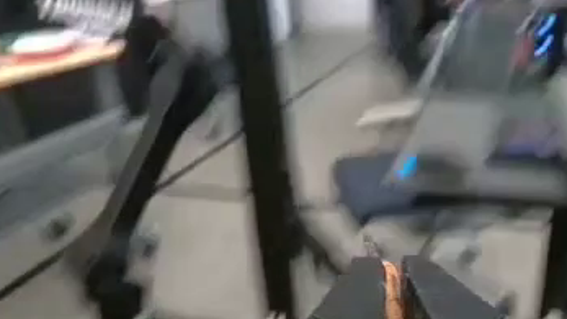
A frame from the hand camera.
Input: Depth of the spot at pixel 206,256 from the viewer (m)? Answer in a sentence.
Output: The z-distance from the camera to the spot at pixel 206,256 is 2.678 m.
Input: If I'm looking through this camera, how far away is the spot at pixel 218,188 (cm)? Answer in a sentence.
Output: The spot at pixel 218,188 sits 346.3 cm from the camera.
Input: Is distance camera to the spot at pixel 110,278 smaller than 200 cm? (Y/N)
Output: Y
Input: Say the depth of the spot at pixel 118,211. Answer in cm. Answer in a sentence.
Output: The camera sees the spot at pixel 118,211 at a depth of 66.3 cm.
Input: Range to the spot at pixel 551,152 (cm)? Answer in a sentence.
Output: The camera sees the spot at pixel 551,152 at a depth of 98.5 cm.
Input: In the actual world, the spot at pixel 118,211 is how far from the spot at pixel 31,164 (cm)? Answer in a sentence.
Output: From the spot at pixel 118,211 to the spot at pixel 31,164 it is 169.5 cm.
